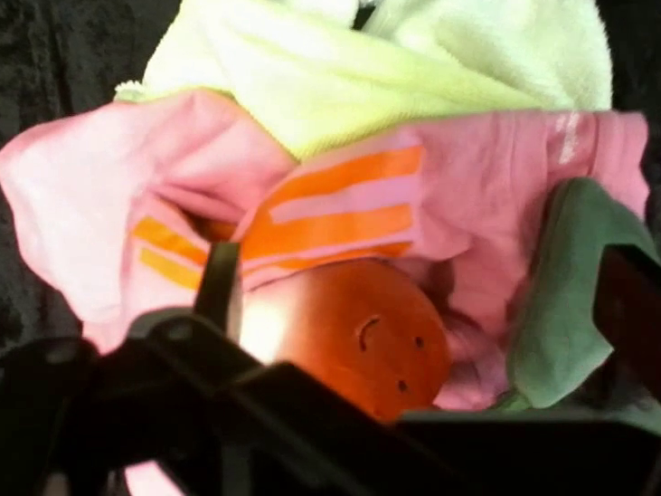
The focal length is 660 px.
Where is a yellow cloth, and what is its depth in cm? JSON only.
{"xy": [340, 71], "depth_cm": 23.4}
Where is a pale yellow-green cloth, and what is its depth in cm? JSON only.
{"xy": [502, 29], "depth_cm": 26.1}
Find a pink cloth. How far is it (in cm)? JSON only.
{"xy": [502, 162], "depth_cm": 22.8}
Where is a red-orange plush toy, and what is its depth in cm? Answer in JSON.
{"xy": [349, 333], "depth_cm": 20.3}
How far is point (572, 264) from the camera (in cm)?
22.2
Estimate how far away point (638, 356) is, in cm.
14.2
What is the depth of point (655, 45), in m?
0.285
